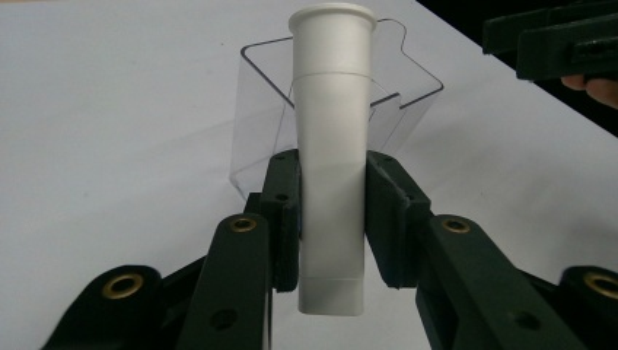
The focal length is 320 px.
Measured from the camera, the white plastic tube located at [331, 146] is 8cm away.
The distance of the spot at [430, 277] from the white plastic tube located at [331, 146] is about 4cm.
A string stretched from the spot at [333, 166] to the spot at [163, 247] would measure 15cm.
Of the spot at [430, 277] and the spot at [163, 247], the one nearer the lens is the spot at [430, 277].
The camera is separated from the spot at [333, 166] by 8cm.
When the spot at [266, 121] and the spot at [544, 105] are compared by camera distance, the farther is the spot at [544, 105].
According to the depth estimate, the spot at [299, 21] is 8cm from the camera.
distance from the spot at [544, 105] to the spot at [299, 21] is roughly 49cm
